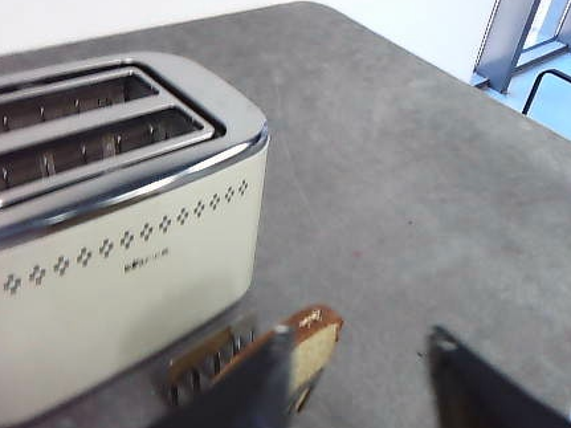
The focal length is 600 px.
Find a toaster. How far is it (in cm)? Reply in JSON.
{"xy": [97, 184], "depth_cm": 34.8}
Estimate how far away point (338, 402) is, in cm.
48.3
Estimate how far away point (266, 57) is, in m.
0.92
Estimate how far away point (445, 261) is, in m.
0.64
